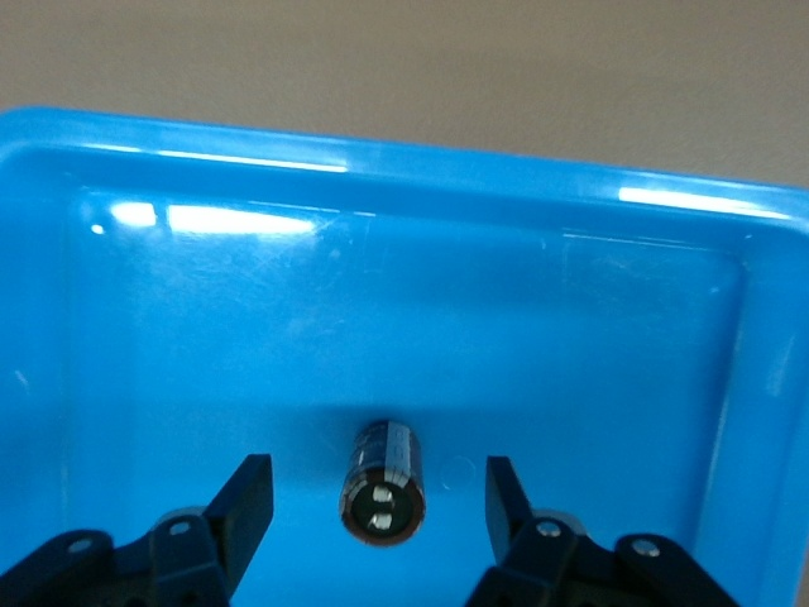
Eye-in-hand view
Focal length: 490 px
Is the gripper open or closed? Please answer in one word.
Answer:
Open
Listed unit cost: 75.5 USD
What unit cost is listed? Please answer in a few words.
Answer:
75.5 USD
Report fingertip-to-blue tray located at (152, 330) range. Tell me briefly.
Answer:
4.7 in from the fingertips.
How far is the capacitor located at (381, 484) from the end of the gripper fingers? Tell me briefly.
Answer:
Approximately 0.4 in.
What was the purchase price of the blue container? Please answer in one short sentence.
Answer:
The photo does not show what the blue container cost.
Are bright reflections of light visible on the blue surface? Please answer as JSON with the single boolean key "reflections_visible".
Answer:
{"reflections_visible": true}
